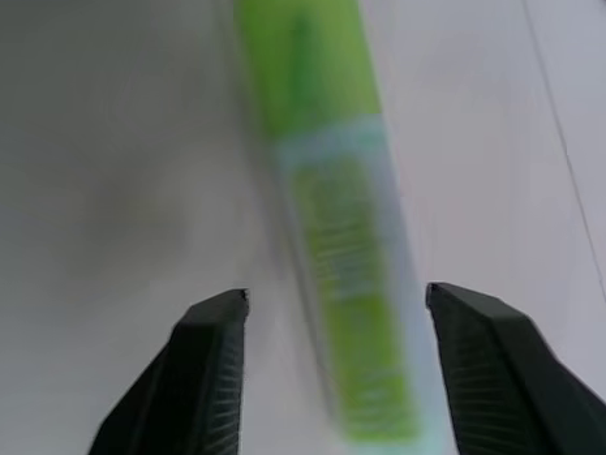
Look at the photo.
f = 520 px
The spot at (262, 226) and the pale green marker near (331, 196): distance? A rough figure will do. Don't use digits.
Two centimetres
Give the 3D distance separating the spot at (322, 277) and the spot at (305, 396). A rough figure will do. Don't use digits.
Three centimetres
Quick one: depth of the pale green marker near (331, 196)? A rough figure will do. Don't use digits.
Thirteen centimetres
